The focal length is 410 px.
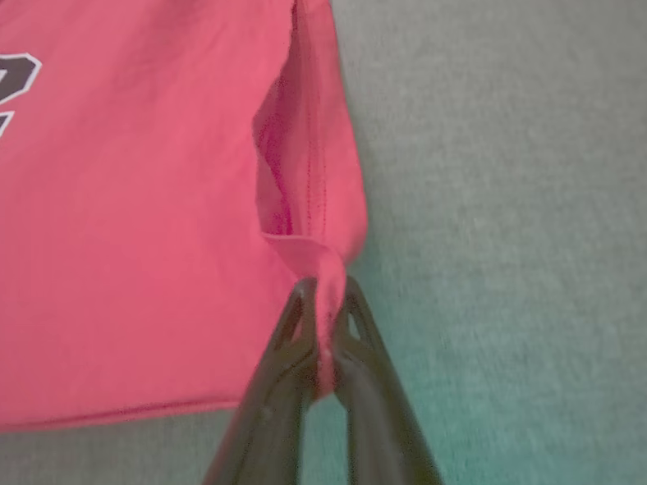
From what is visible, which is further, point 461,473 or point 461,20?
point 461,20

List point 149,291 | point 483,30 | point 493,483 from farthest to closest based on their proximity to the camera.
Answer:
point 483,30 → point 149,291 → point 493,483

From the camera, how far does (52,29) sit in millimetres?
219

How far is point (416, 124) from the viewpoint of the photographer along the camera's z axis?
17.3cm

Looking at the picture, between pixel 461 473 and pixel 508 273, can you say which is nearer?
pixel 461 473

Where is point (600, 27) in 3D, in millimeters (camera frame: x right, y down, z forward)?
(129, -100, 187)

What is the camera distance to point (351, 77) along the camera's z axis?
0.612 feet

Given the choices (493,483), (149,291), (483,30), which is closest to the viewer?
(493,483)

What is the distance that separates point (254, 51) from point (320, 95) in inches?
1.68

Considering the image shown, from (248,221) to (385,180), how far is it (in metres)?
0.057

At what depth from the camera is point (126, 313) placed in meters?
0.141

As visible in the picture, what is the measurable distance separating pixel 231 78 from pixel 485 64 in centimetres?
11.3

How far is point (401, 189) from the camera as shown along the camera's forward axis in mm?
161

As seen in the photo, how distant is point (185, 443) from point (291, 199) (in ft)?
0.304

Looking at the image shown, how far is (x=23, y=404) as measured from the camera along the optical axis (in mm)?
132

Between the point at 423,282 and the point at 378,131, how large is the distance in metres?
0.068

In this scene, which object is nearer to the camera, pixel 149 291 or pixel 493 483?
pixel 493 483

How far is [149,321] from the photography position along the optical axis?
13.9cm

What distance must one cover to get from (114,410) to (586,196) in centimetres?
18.4

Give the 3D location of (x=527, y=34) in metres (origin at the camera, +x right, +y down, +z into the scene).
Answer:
(0.094, -0.096, 0.189)

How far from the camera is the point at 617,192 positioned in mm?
152

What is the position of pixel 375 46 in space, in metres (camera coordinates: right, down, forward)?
(0.025, -0.093, 0.194)

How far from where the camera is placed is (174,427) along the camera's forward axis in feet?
0.443
